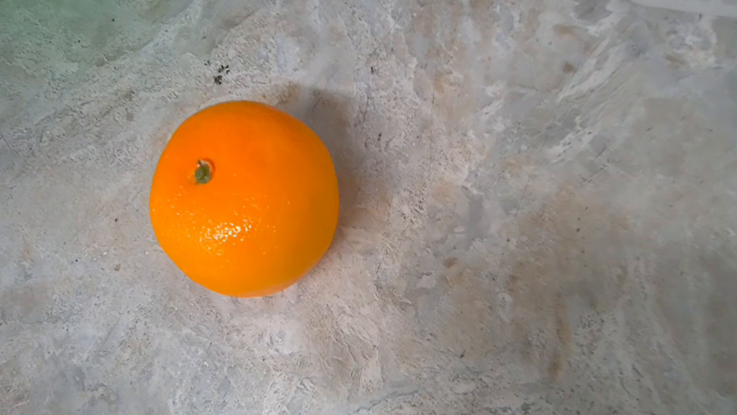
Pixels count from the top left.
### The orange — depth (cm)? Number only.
16.0

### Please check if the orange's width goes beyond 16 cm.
no

